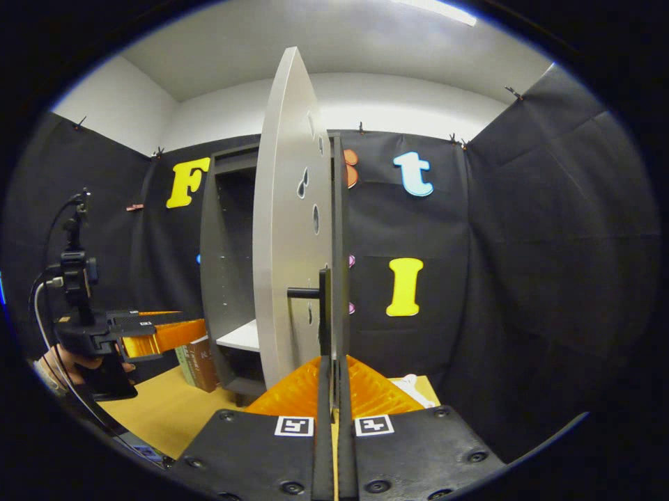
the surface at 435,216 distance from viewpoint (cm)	98.1
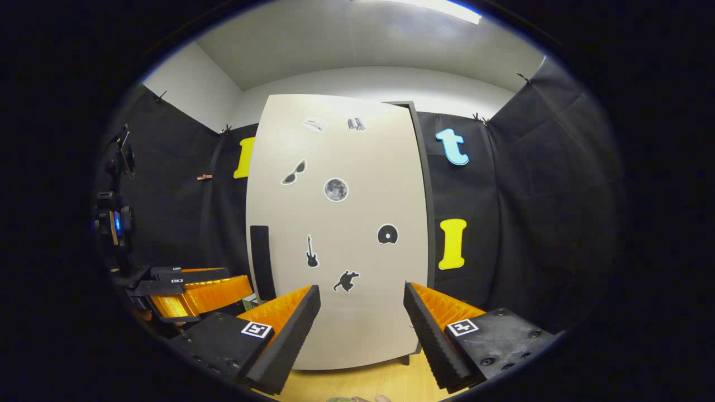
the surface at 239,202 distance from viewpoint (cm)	82.5
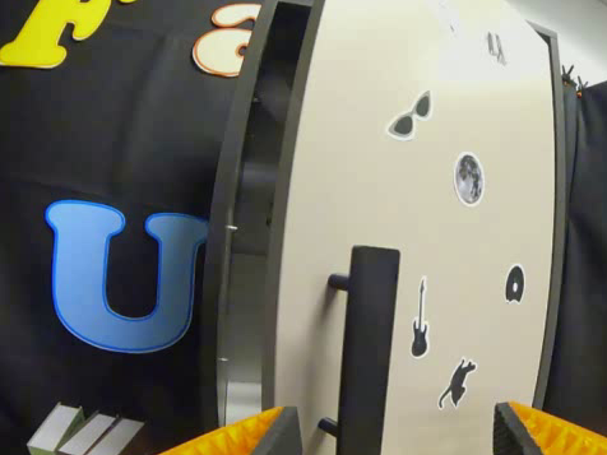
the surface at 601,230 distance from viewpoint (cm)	107.7
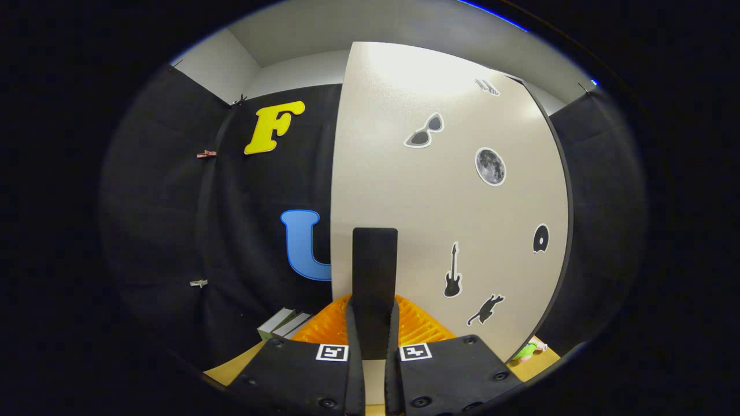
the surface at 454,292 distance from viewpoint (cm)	15.1
